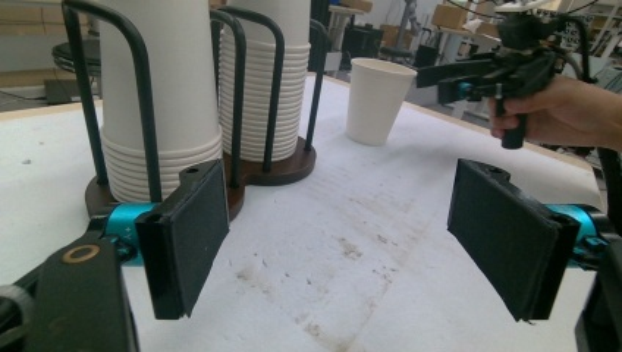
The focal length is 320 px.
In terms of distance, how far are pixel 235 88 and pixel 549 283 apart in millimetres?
193

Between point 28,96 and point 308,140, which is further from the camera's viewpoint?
point 28,96

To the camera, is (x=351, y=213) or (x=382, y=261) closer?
(x=382, y=261)

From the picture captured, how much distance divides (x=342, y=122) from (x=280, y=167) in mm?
190

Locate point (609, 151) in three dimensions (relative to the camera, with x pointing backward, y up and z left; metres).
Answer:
(-0.341, 0.026, -0.322)

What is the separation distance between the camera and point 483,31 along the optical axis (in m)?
2.21

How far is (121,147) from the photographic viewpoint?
18.5 centimetres

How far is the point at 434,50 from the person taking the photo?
4.60 meters

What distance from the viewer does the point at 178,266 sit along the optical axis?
2.82 inches

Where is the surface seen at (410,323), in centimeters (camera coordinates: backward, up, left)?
(-18.0, -8.4, -5.6)

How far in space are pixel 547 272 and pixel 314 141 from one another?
1.040 feet

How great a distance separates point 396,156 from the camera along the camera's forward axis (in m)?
0.38

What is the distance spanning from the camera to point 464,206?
9.9cm

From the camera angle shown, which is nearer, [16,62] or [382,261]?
[382,261]

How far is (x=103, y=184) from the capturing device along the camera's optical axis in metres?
0.22

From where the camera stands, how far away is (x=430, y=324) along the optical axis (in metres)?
0.18

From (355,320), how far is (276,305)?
0.146 ft
